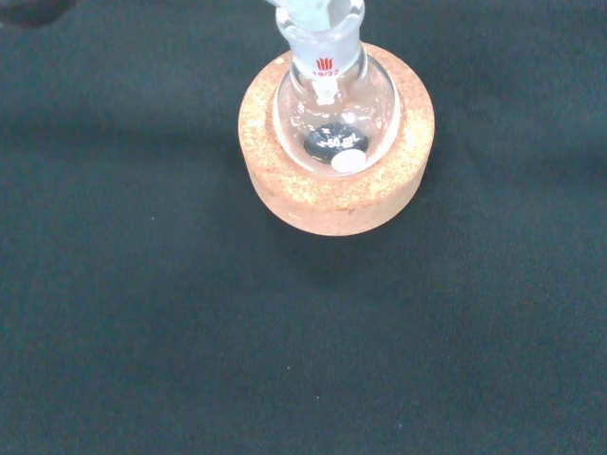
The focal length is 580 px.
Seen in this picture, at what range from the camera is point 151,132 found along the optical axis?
0.878 feet

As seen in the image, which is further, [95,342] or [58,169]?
[58,169]

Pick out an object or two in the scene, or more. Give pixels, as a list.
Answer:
- rough cork ring (333, 201)

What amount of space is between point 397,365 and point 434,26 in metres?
0.163

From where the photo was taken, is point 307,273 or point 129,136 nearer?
point 307,273

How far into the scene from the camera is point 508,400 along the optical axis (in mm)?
219

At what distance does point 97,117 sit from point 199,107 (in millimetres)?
47

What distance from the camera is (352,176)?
0.223 meters

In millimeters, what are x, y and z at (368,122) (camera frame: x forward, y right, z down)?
(219, 24, -39)

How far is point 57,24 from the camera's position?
29.2 cm

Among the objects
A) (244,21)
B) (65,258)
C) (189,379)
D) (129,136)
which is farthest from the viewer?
(244,21)

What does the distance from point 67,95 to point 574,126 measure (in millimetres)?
231

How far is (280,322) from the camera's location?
23.4cm

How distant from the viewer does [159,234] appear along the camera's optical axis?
0.819ft

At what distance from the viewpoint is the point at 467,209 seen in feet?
0.813

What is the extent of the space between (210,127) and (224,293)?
0.079 metres

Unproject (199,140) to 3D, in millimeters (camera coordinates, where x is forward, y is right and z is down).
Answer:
(265, -47, -39)

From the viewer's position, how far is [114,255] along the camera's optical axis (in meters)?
0.247
